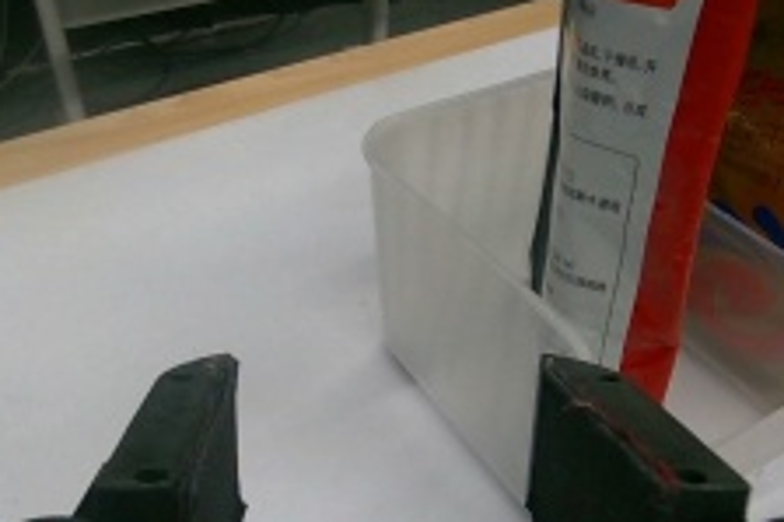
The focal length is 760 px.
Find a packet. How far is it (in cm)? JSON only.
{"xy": [656, 19], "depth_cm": 13.9}
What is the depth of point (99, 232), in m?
0.374
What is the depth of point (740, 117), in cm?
24.6
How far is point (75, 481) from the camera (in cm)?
27.3
